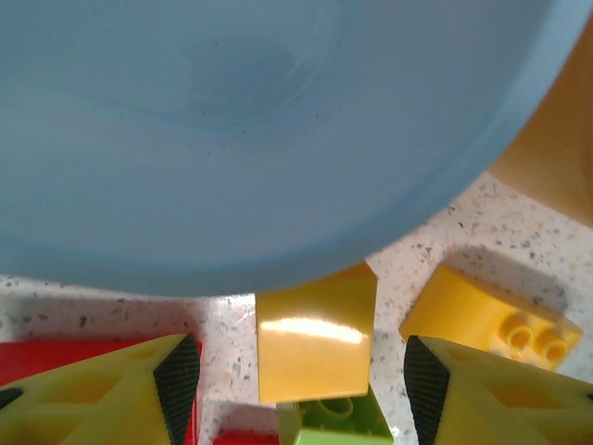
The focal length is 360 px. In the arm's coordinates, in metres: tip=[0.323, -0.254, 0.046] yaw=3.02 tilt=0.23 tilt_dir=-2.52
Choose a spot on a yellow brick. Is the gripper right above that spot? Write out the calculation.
Yellow brick: pixel (315, 342)
Where the gripper would land: (299, 349)
Gap right in the picture ≈ 0.004 m
Gap up in the picture ≈ 0.001 m
Picture right, in the arm's axes = (cos(yaw), sin(yaw)) = (cos(3.02), sin(3.02)) = (-0.993, 0.121)
Picture up, in the arm's axes = (-sin(yaw), cos(yaw)) = (-0.121, -0.993)
Move = gap right · picture right + gap up · picture up = 0.004 · (-0.993, 0.121) + 0.001 · (-0.121, -0.993) = (-0.004, -0.001) m
New position = tip + move = (0.323, -0.254) + (-0.004, -0.001) = (0.319, -0.255) m
Distance to move = √((-0.004)² + (-0.001)²) = 0.004 m
Lined up (within 0.02 m)? 0.004 < 0.02, so yes
